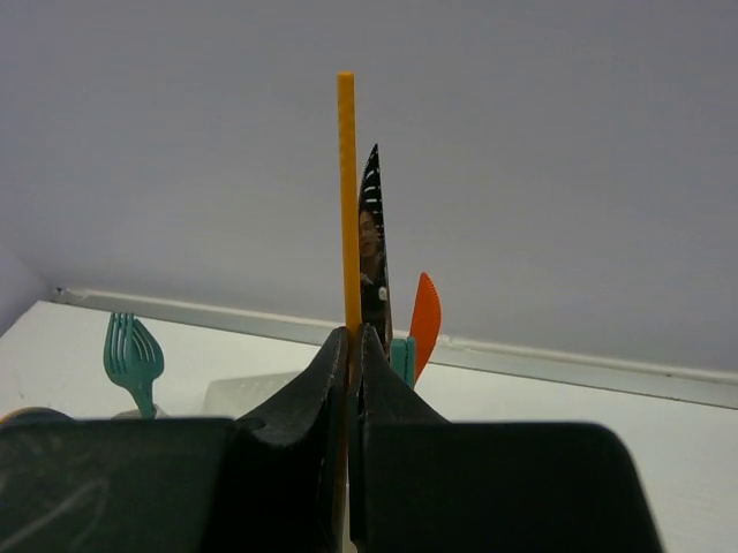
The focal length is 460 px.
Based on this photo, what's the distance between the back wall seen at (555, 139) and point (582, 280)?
0.127 m
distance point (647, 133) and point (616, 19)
0.067 m
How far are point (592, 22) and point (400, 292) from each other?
0.273 m
